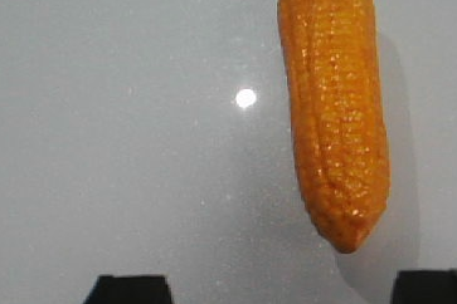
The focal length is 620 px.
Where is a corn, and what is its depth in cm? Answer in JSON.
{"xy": [327, 34], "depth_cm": 26.2}
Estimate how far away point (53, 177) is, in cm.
31.4
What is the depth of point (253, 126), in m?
0.302
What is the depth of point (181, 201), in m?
0.293
